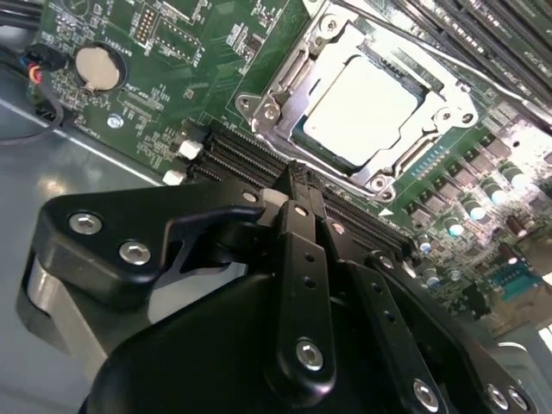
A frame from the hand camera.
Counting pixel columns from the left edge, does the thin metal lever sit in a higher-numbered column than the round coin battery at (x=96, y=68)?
Yes.
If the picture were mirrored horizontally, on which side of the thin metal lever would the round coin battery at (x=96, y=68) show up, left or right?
Right.
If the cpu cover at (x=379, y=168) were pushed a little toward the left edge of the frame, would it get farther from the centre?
No.
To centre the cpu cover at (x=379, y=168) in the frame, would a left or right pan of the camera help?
Right.
